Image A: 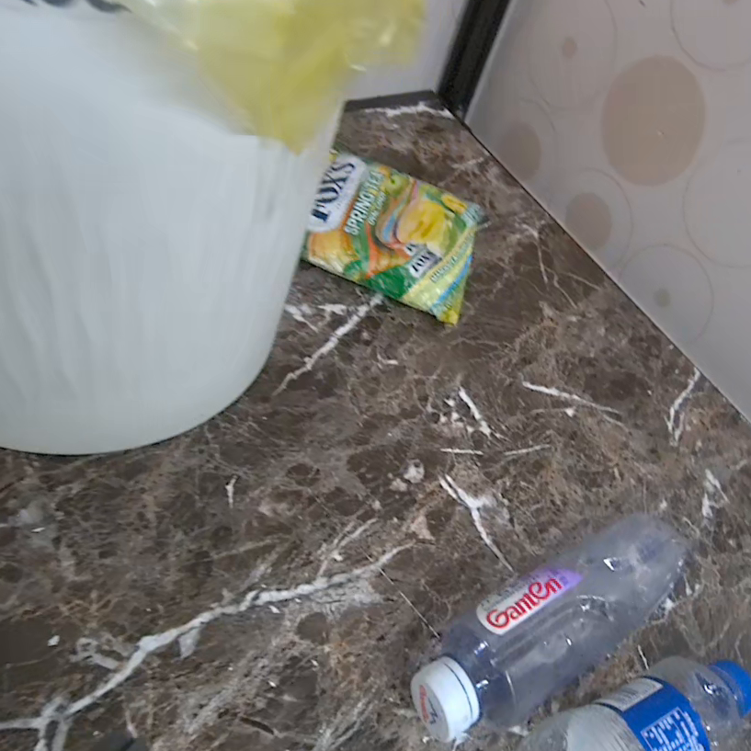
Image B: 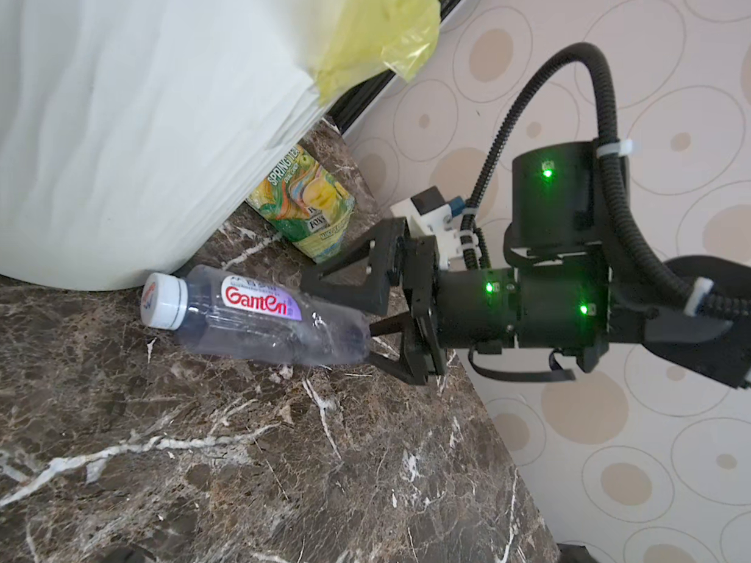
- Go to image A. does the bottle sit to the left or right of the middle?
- Right.
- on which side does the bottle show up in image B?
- Left.
